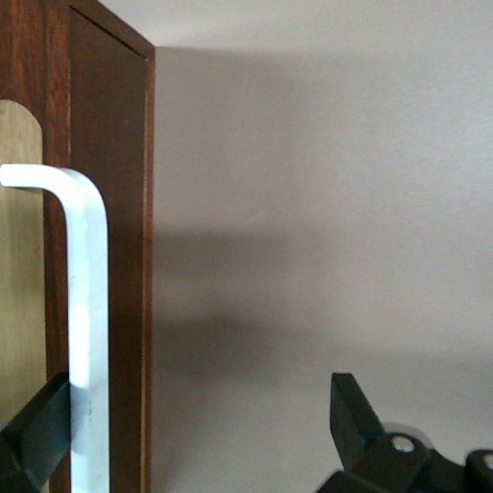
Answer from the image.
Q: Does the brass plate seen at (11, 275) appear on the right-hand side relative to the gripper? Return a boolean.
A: false
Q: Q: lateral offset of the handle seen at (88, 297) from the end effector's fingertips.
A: left by 3.5 centimeters
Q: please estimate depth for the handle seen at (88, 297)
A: around 13.2 centimeters
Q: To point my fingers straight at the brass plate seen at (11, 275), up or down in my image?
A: up
